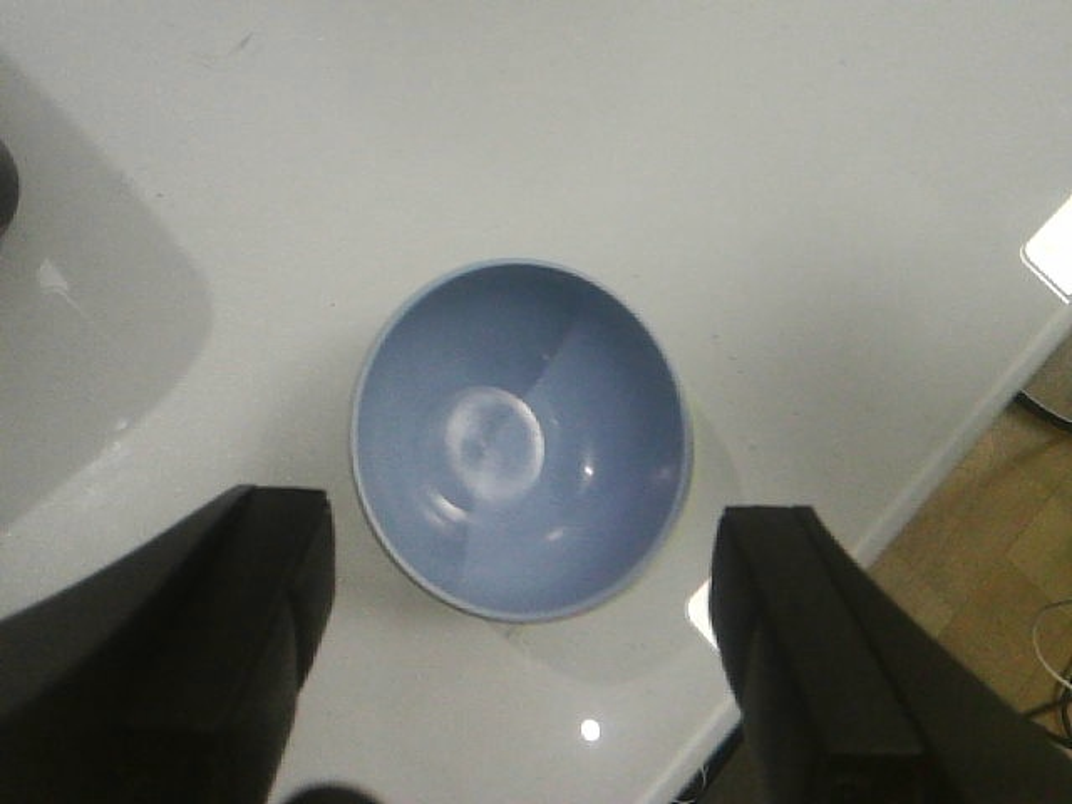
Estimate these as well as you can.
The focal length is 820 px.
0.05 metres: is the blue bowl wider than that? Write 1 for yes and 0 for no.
1
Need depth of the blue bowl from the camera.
Depth: 0.37 metres.
